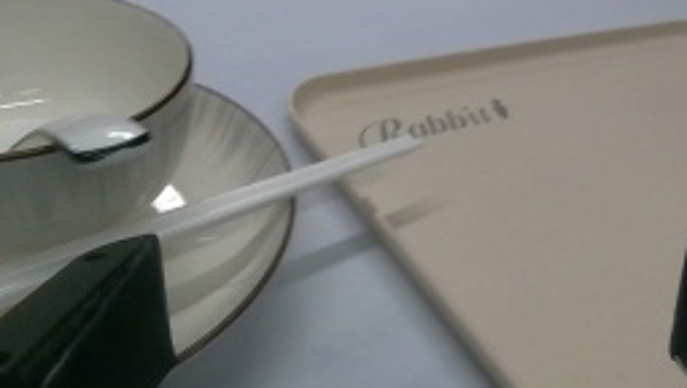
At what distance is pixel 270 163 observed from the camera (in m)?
0.231

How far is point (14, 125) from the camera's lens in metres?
0.224

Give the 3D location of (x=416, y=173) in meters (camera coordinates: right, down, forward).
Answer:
(0.035, -0.009, 0.279)

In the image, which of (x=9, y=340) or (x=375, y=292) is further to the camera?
(x=375, y=292)

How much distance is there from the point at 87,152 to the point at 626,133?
300mm

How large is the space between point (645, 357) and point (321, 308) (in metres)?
0.122

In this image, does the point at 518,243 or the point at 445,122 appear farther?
the point at 445,122

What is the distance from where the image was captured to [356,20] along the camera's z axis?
1.341ft

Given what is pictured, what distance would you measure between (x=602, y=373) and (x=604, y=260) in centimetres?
6.1

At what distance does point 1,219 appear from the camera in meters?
0.158

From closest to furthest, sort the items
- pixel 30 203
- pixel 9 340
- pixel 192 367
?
pixel 9 340
pixel 30 203
pixel 192 367

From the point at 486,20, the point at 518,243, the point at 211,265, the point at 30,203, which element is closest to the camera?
the point at 30,203

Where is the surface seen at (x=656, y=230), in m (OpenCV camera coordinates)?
(0.147, 0.017, 0.267)

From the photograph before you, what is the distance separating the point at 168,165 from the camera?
19.3 cm

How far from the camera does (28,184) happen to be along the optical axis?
0.154m

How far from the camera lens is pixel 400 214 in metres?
0.255

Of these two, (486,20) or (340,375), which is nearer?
(340,375)

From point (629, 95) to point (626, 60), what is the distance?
0.175 ft

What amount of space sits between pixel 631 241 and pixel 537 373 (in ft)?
0.317

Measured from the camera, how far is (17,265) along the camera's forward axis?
0.167 m

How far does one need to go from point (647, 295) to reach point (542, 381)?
0.072m

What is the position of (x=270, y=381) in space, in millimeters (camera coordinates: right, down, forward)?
(-24, 61, 188)

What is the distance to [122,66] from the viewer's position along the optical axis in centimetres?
22.4
